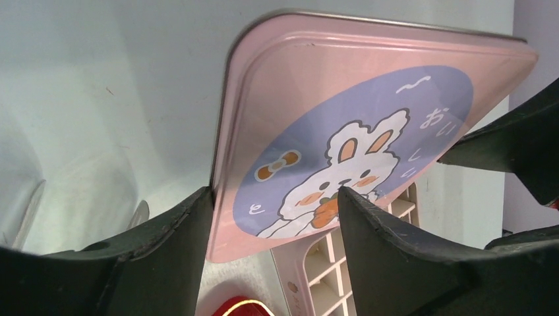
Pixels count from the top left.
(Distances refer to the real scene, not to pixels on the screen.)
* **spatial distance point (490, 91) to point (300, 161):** 12 centimetres
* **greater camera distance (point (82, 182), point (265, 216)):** point (82, 182)
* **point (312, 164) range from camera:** 15 centimetres
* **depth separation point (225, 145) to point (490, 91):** 5 centimetres
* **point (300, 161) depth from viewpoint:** 14 centimetres
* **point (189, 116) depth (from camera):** 24 centimetres
